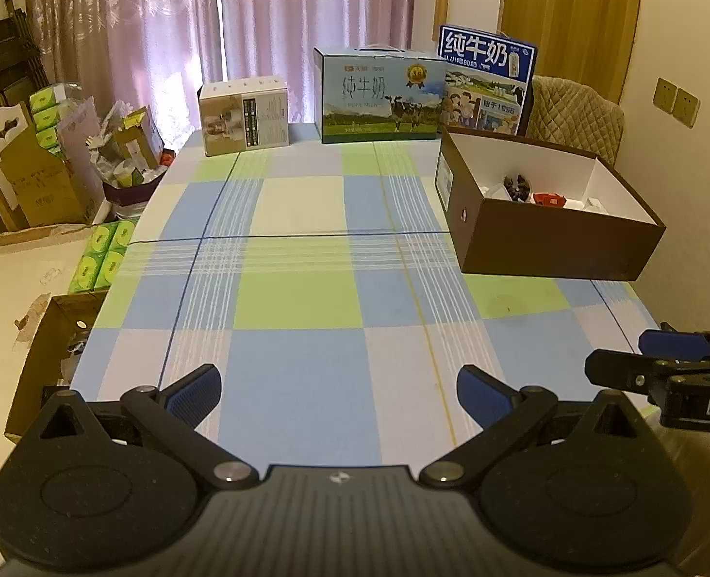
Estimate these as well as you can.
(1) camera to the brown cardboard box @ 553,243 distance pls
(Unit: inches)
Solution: The camera is 17.2 in from the brown cardboard box @ 553,243.
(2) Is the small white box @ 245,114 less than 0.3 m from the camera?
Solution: no
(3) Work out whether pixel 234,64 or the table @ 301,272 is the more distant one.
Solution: Pixel 234,64 is more distant.
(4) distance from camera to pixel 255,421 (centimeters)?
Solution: Its depth is about 31.7 cm.
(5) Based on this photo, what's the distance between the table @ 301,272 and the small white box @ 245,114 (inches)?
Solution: Around 16.0 in, point to point.
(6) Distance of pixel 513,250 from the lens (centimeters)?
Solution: I'd estimate 45.0 cm.
